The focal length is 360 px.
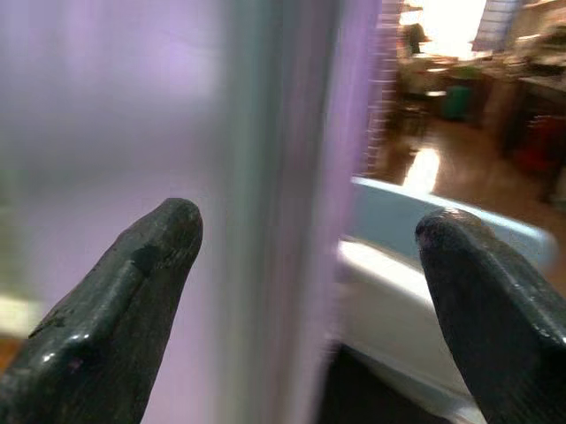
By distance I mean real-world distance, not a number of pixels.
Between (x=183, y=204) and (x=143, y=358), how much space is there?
1.61 inches

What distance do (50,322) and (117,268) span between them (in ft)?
0.043

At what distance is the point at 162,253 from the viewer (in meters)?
0.074

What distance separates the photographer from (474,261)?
7.4 cm

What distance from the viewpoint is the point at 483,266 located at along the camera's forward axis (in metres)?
0.071

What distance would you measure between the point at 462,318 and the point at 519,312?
0.059 ft

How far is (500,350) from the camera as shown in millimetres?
66

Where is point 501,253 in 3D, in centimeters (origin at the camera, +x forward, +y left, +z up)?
(7.2, -4.6, -0.9)

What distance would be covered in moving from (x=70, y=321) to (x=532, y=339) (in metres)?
0.076

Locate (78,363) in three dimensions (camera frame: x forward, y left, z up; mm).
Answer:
(54, 30, -23)

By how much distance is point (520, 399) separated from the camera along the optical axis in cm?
6.2

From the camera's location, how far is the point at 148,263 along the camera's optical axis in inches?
2.72

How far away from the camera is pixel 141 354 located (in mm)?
67

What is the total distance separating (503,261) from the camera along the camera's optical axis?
0.228 ft

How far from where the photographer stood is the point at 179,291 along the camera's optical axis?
0.090 meters

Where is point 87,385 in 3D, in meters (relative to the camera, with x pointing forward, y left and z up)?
(0.055, 0.030, -0.027)

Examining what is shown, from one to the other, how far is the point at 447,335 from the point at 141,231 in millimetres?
76
